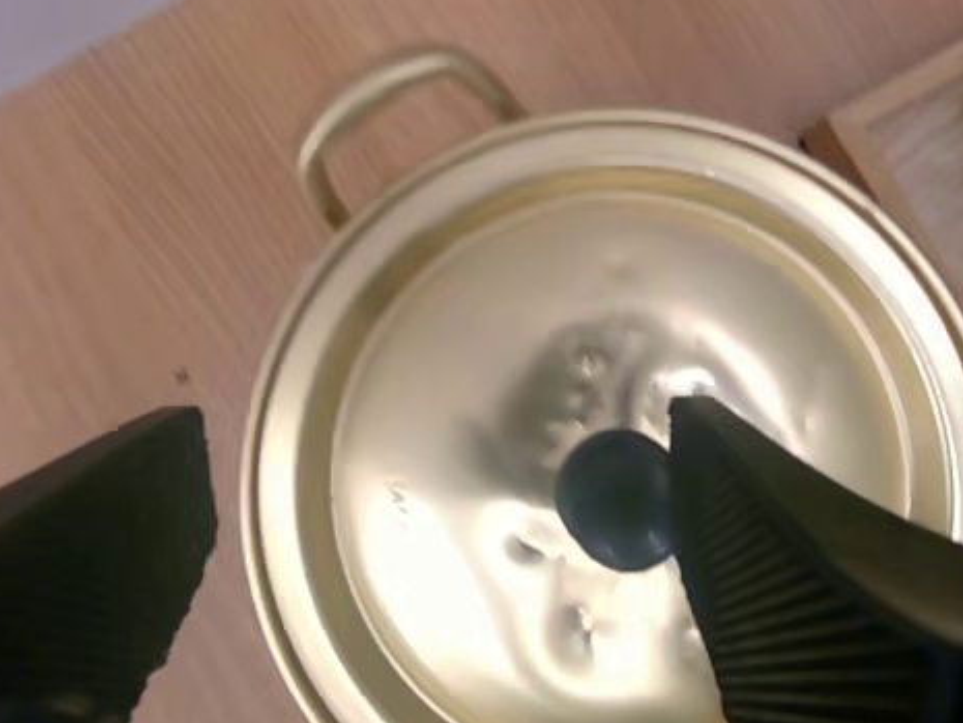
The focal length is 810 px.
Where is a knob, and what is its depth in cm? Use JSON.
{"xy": [618, 500], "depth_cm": 15.6}
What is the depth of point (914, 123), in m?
0.25
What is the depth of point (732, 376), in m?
0.18
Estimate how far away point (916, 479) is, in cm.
18.0
